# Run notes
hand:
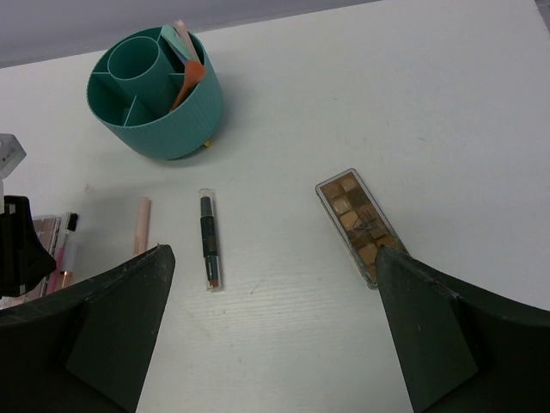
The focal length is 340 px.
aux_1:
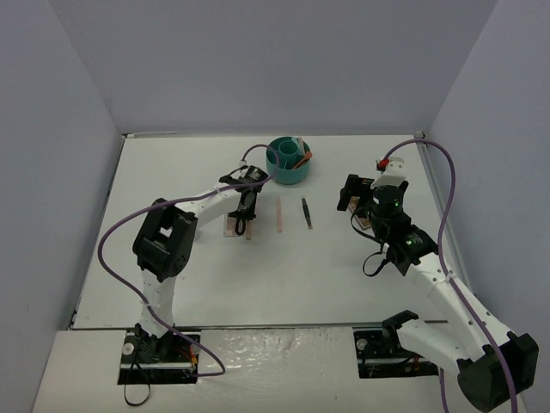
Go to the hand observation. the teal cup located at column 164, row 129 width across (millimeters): 149
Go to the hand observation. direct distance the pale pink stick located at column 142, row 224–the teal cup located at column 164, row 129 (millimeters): 124
